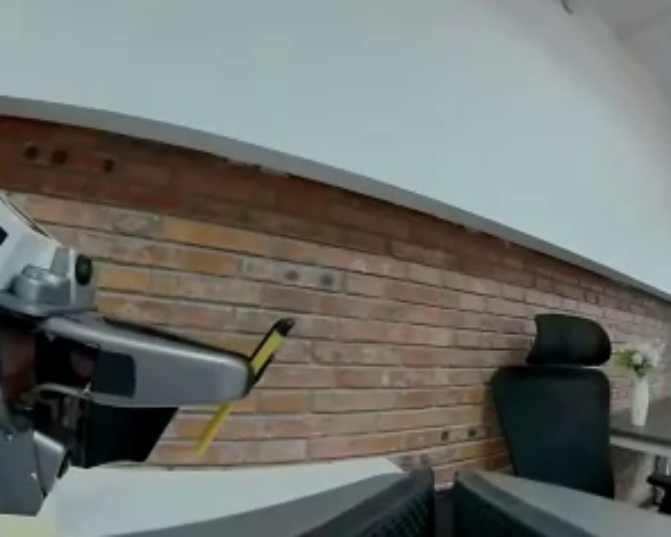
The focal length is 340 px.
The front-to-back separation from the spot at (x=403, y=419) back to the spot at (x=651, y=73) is 864 millimeters.
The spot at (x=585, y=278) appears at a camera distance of 1279 millimeters.
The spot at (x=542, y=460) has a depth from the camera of 862 millimeters.
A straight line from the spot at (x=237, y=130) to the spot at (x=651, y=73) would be 3038 millimeters long.
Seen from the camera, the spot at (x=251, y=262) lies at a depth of 844 millimeters.
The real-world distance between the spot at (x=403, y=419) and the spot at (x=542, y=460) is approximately 500 millimeters.
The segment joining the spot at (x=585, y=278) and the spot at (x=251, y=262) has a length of 1386 millimeters.
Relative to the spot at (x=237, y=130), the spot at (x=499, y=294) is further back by 345 millimeters.
